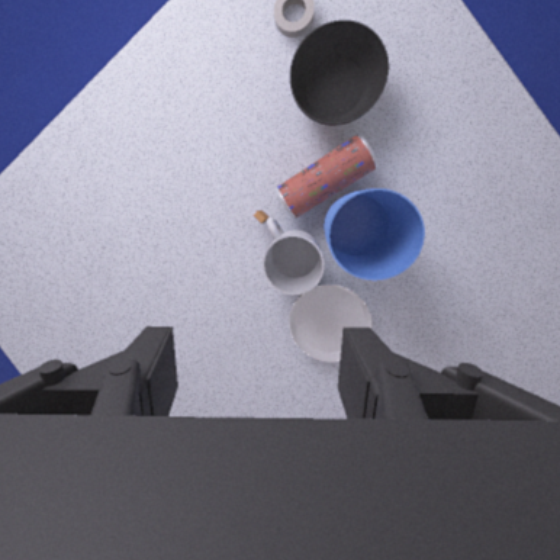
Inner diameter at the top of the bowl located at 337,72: 12 centimeters
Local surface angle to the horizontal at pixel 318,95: 0 degrees
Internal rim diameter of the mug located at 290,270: 7 centimeters
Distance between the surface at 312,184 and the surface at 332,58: 18 centimeters
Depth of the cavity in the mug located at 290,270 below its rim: 8 centimeters
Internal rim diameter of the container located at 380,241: 10 centimeters
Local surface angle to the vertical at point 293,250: 90 degrees
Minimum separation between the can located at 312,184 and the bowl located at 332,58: 2 centimeters
